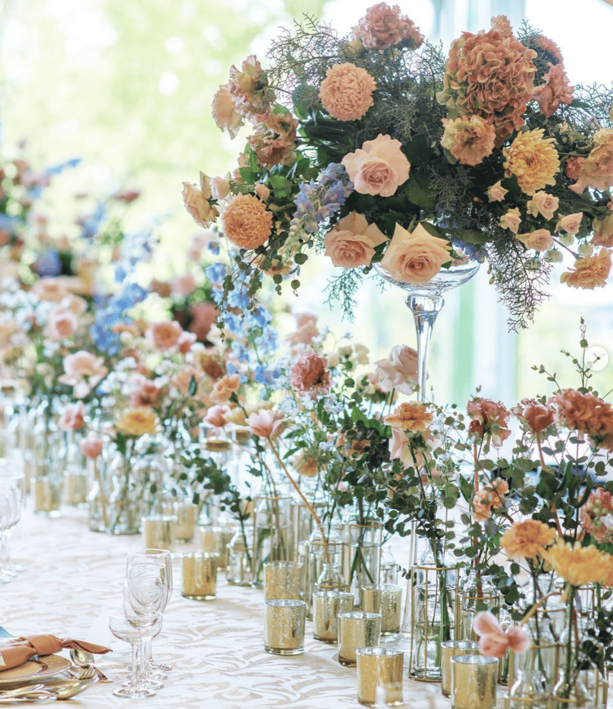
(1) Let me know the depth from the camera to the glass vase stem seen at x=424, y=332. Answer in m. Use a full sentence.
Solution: The glass vase stem seen at x=424, y=332 has a depth from the camera of 2.02m.
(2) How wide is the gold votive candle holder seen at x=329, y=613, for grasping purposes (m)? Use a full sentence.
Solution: The estimated width of the gold votive candle holder seen at x=329, y=613 is 0.05m.
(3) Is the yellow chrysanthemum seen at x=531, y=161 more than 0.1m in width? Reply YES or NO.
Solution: NO
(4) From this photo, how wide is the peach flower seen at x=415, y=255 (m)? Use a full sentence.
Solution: The breadth of the peach flower seen at x=415, y=255 is about 0.09m.
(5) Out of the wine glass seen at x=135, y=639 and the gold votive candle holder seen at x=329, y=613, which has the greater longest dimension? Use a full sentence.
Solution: Comparing the wine glass seen at x=135, y=639 with the gold votive candle holder seen at x=329, y=613 by longest dimension, the larger is the wine glass.
